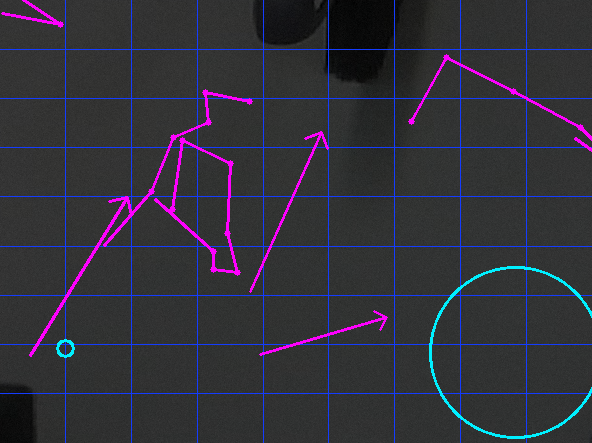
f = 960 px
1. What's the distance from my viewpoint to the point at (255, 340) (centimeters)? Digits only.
43.7
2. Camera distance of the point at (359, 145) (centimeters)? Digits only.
52.6
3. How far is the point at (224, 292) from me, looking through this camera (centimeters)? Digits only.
45.6
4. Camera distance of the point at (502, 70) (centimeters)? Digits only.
57.3
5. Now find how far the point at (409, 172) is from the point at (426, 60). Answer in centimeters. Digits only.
9.9
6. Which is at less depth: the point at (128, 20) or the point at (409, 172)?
point at (409, 172)
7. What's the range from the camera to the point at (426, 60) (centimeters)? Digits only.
57.8
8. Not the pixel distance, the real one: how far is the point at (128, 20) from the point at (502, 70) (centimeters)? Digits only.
23.5
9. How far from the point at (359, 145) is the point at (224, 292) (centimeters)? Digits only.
12.3
